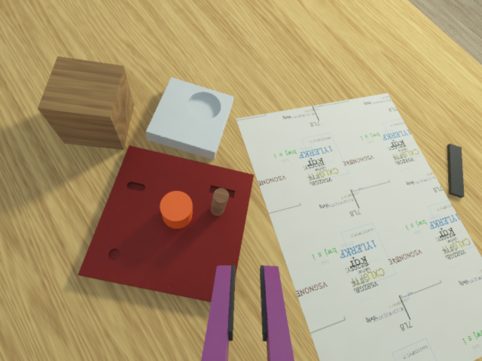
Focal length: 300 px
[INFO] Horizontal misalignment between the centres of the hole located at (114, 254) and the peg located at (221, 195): 3.8 inches
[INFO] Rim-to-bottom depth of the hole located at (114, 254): 0.2 inches
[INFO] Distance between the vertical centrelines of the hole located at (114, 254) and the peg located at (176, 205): 2.5 inches
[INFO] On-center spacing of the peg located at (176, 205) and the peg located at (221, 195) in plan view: 1.5 inches
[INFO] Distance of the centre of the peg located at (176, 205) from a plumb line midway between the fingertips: 3.0 inches
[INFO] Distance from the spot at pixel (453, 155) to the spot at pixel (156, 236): 14.0 inches
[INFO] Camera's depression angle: 65°
